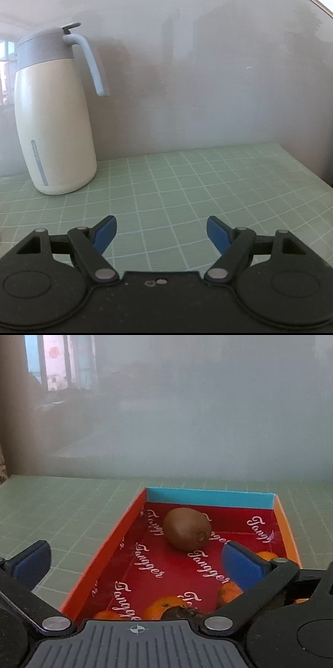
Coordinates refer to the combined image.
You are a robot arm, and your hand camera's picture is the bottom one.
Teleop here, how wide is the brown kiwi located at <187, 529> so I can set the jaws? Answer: around 0.056 meters
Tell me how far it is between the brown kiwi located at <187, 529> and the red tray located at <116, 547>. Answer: around 0.080 meters
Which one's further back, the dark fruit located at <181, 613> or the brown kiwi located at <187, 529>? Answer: the brown kiwi
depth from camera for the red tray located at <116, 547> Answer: around 0.258 meters
